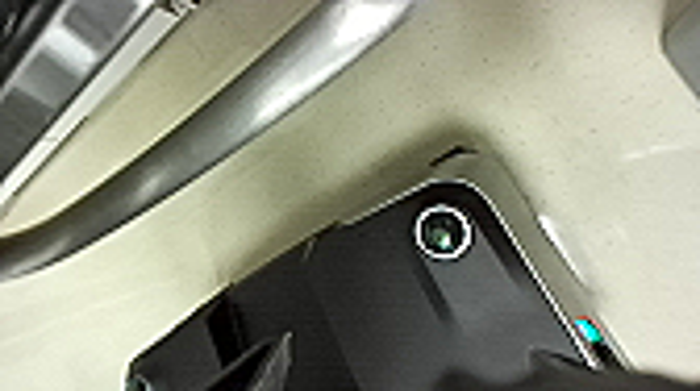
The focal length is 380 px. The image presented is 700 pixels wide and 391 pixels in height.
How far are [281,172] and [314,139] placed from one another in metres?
0.105

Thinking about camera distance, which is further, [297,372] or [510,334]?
[297,372]

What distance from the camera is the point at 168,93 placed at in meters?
0.911

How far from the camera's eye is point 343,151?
2.389ft

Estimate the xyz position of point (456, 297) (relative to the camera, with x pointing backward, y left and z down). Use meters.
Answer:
(-0.374, -0.106, 0.102)

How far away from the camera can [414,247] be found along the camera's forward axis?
39.6 centimetres

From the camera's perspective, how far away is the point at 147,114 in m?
0.948

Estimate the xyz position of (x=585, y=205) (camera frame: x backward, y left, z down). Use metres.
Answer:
(-0.572, -0.359, 0.016)

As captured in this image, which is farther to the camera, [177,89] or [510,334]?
[177,89]

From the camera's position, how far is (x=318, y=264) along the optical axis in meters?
0.449

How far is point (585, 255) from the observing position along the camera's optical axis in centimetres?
57.6

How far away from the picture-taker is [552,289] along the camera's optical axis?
34.4 cm

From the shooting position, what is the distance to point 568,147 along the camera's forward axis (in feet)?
1.895

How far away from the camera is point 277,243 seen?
807 mm

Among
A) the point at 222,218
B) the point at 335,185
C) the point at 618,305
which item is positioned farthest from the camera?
the point at 222,218

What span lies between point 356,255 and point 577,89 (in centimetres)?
43.2

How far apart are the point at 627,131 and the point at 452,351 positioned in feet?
1.405

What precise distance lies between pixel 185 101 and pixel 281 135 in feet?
0.930

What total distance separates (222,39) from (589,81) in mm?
712

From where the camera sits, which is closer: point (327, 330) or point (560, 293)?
point (560, 293)

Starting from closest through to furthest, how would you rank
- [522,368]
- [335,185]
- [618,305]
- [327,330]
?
1. [522,368]
2. [327,330]
3. [618,305]
4. [335,185]

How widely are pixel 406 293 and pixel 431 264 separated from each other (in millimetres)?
42

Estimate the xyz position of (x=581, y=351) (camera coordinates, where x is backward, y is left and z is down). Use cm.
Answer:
(-32.9, -20.3, 13.7)
